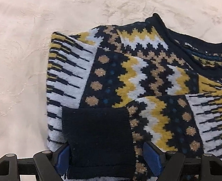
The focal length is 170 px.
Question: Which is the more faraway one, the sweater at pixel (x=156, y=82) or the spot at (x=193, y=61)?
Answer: the spot at (x=193, y=61)

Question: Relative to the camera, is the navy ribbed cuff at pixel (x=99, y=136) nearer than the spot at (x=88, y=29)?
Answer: yep

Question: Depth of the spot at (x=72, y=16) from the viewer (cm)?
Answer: 24 centimeters

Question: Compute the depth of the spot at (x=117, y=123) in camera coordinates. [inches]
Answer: 6 inches

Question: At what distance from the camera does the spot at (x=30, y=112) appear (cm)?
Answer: 17 centimeters

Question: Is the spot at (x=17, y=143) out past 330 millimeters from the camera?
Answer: nope

